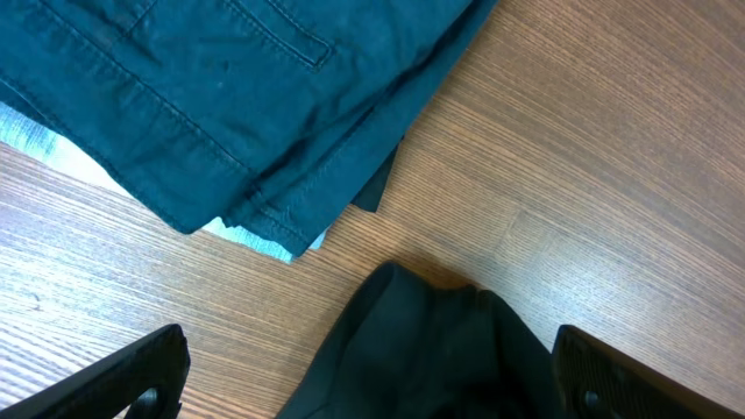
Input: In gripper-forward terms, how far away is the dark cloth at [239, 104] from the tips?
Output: ~9.4 centimeters
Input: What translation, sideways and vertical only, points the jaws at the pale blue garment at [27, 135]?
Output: Left 18.4 centimeters, up 2.0 centimeters
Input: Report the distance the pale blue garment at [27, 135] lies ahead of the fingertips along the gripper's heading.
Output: ~12.5 centimeters
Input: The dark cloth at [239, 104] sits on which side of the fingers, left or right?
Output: Left
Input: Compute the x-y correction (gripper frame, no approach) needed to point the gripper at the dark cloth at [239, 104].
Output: Left 5.7 centimeters, up 4.2 centimeters
